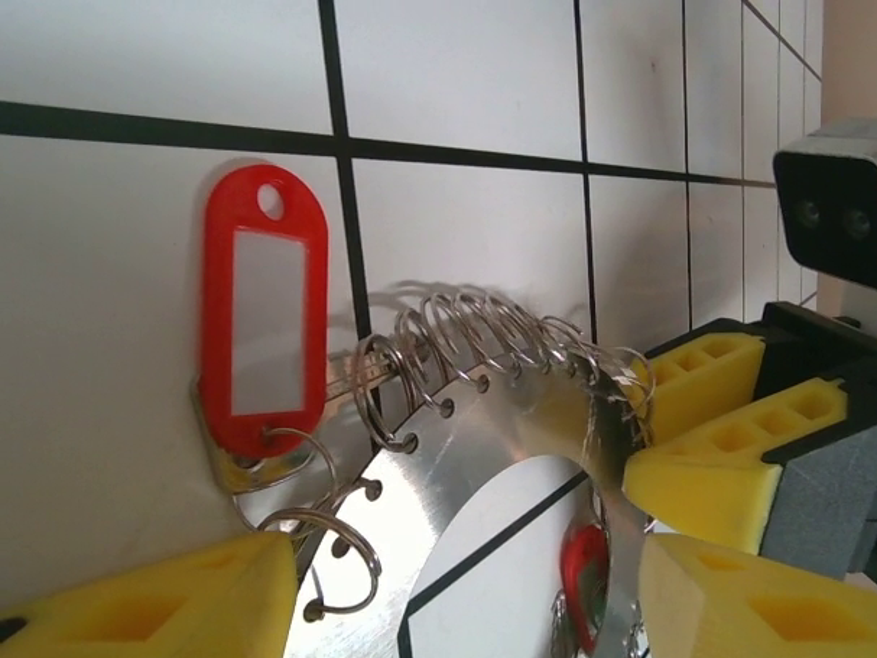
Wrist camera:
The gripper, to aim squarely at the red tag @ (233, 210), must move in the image up.
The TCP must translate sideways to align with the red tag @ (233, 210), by 0.038 m left.
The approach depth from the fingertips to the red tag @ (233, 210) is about 0.022 m.
